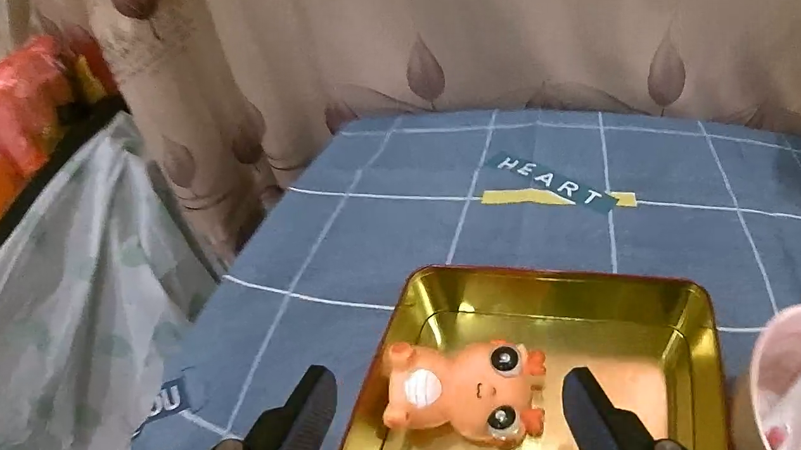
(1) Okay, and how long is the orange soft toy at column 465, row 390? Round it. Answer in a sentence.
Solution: Measured along its longest side, the orange soft toy at column 465, row 390 is about 3 inches.
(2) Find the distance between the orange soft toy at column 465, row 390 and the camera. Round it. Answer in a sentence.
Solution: Looking through the camera, the orange soft toy at column 465, row 390 is about 7 inches away.
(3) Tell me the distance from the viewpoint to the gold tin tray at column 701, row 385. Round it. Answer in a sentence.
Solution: The z-distance from the camera to the gold tin tray at column 701, row 385 is 7 inches.
